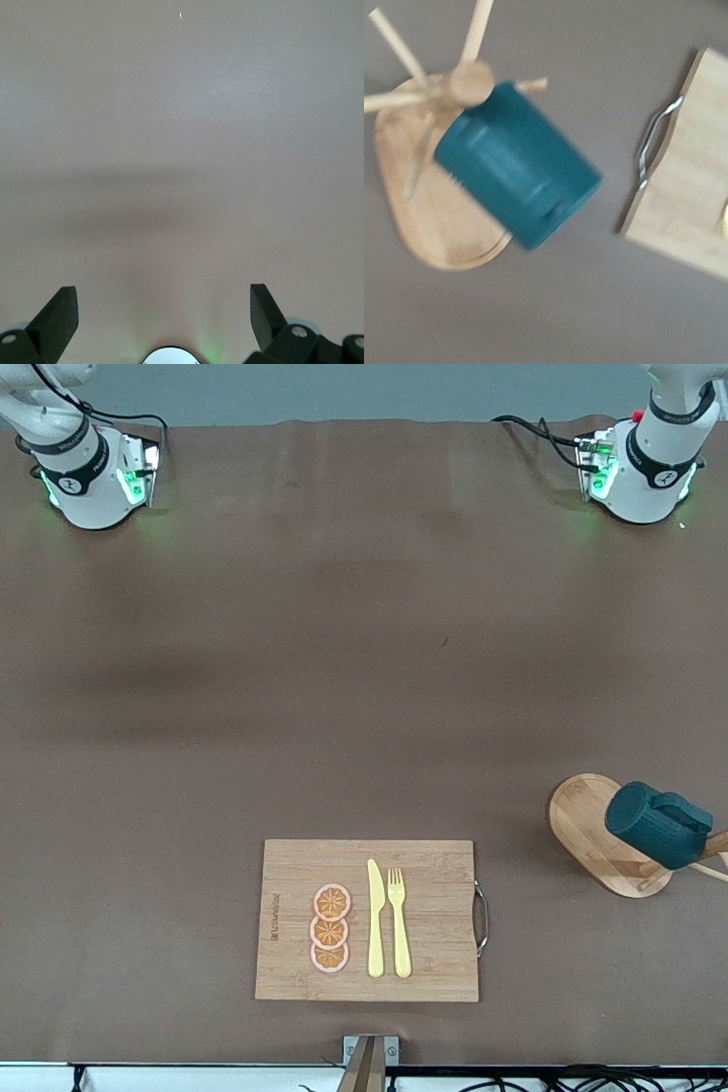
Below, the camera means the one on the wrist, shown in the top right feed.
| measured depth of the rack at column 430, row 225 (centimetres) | 56.4 |
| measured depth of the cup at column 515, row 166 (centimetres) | 32.2 |
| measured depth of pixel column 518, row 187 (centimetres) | 32.4 |
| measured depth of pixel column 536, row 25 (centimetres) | 59.1 |
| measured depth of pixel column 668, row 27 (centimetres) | 64.1 |
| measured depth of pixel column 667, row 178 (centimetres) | 64.2 |
